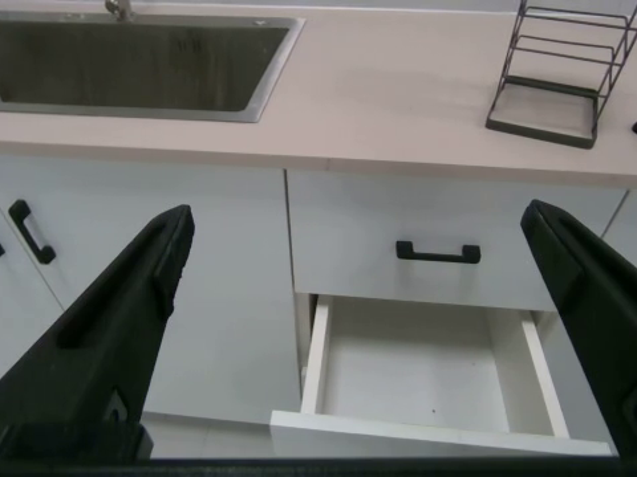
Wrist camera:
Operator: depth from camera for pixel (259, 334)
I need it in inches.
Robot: Roughly 27.4 in.
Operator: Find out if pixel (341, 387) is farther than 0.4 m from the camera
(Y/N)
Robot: Y
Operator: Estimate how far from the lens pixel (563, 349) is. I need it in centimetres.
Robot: Approximately 64.6 cm.
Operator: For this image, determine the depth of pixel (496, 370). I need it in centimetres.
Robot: The camera is 70.9 cm from pixel (496, 370).
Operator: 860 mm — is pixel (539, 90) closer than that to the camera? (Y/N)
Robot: Y
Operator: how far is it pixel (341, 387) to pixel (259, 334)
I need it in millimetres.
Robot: Around 158 mm.
